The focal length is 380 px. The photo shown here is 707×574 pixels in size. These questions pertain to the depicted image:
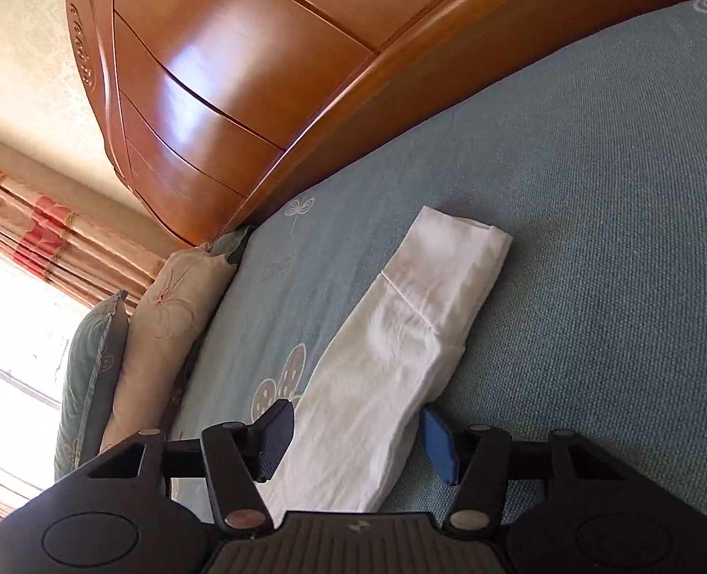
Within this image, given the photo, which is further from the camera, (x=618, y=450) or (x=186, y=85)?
(x=186, y=85)

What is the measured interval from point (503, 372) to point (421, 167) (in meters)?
0.178

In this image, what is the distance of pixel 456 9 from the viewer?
0.646ft

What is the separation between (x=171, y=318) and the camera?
776mm

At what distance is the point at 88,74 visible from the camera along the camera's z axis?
62.2 centimetres

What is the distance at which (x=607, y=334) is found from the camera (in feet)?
0.311

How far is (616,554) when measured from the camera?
0.120ft

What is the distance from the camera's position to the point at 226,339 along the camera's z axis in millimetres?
573

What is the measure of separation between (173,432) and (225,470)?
775 millimetres

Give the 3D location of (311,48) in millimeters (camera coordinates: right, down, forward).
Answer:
(-40, -229, 310)

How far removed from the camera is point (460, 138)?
9.15 inches

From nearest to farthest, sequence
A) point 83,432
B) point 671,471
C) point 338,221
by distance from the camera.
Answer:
point 671,471, point 338,221, point 83,432

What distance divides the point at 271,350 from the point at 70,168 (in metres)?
2.237

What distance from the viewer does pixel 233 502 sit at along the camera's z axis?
0.192 ft

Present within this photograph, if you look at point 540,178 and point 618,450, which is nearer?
point 618,450

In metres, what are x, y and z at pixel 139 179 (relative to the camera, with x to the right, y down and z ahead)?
(-0.719, -0.378, 1.103)

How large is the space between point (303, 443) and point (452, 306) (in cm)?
11.1

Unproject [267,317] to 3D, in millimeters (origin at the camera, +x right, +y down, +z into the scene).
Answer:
(-99, 35, 429)

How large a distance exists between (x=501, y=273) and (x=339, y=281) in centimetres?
16.5

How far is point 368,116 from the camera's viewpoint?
1.163 feet

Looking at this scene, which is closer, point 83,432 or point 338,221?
point 338,221

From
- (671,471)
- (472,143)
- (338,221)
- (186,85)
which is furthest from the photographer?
(186,85)

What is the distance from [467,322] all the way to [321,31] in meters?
0.295
